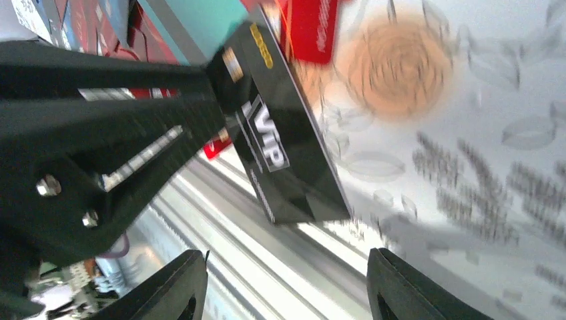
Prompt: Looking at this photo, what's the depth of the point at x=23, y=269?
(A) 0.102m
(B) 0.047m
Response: A

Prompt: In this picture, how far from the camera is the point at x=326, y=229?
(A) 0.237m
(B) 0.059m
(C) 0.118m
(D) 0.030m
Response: C

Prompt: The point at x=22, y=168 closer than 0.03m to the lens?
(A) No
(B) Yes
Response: A

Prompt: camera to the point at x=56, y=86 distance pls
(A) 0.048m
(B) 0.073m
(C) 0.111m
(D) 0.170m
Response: C

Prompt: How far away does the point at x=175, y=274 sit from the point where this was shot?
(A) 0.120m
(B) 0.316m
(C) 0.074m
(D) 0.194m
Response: C

